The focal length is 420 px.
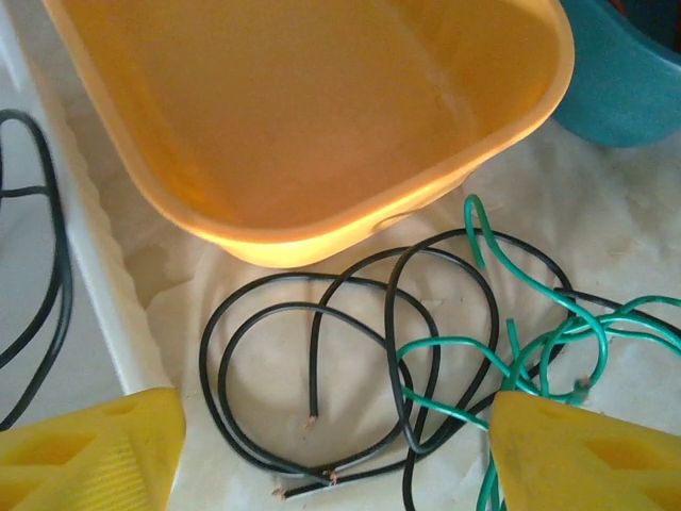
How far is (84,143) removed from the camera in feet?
0.657

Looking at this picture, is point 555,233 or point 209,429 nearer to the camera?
point 209,429

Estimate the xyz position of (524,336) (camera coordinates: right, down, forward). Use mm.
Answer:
(82, 34, 180)

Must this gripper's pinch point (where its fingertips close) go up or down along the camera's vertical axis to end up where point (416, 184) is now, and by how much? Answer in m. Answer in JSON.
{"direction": "up", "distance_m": 0.057}

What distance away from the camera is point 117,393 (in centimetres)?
16.5

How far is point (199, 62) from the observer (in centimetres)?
21.5

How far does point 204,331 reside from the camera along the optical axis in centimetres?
17.4

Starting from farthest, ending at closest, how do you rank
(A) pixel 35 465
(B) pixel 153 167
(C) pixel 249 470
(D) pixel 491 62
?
(D) pixel 491 62, (C) pixel 249 470, (B) pixel 153 167, (A) pixel 35 465

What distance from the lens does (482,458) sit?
6.48 inches

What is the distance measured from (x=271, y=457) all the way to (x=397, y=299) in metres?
0.081

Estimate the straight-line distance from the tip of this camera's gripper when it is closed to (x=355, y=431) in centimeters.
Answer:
8.1

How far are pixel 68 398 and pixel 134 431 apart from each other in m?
0.117

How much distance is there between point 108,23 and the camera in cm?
21.3

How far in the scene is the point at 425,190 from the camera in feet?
0.437

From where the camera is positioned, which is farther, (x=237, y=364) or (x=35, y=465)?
(x=237, y=364)

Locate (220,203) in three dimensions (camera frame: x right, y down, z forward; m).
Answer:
(-0.051, -0.025, 0.189)

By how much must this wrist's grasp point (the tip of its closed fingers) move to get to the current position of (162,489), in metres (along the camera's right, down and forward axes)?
(-0.036, 0.013, -0.009)

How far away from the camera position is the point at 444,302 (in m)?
0.184

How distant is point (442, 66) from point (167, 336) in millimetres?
185

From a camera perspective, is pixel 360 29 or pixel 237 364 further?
pixel 360 29

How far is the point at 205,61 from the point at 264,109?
0.043m

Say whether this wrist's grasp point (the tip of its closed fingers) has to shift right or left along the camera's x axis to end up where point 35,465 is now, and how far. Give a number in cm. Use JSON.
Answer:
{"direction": "left", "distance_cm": 4.5}

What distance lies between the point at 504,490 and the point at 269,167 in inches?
6.21

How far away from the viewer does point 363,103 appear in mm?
210

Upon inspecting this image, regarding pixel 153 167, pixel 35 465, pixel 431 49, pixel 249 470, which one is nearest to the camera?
pixel 35 465

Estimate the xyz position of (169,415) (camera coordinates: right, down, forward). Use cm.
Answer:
(-3.4, 3.3, 8.7)

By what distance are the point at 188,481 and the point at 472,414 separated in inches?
4.49
